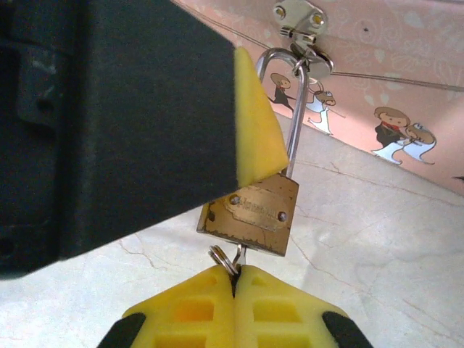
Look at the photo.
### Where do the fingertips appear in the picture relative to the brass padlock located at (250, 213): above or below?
Below.

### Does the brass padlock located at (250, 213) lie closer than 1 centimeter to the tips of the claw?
No.

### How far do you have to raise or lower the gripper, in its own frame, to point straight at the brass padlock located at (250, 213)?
Up by 23 mm.

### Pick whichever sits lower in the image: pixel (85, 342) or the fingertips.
Pixel (85, 342).

